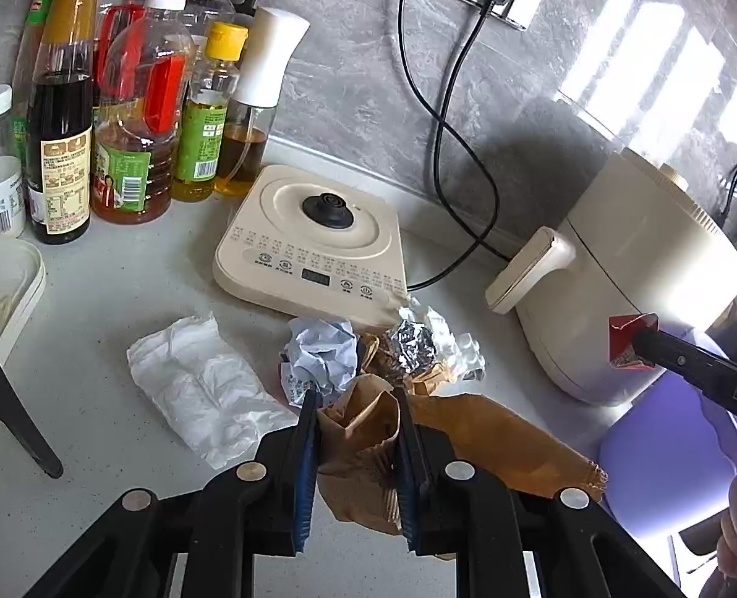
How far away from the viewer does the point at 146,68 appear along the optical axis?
218 millimetres

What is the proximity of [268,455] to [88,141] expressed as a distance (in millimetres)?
290

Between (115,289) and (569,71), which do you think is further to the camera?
(569,71)

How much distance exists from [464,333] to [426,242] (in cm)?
18.0

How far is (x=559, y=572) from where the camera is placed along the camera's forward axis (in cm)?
4.8

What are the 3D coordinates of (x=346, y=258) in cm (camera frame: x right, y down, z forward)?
(-2.0, -3.8, 35.1)

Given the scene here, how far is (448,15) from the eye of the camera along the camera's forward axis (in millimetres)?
329

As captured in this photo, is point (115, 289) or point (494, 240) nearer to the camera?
point (115, 289)

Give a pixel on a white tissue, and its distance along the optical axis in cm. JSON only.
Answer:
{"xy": [204, 379], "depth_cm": 21.7}

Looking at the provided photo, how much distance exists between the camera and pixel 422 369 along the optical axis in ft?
0.94

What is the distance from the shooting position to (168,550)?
0.06m

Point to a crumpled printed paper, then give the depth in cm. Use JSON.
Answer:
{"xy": [322, 351], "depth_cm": 23.0}

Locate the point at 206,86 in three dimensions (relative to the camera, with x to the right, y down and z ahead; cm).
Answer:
(-14.7, -19.8, 28.9)

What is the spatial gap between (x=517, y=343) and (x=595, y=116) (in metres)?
0.32

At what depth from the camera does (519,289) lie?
38.2 centimetres

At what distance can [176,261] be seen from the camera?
29.7 centimetres

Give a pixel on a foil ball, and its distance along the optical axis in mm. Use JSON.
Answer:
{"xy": [412, 342], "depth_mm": 292}

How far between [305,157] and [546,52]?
1.075 feet

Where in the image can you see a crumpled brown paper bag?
(371, 447)

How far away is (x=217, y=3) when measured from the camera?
270 mm

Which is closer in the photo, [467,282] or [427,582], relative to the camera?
[427,582]
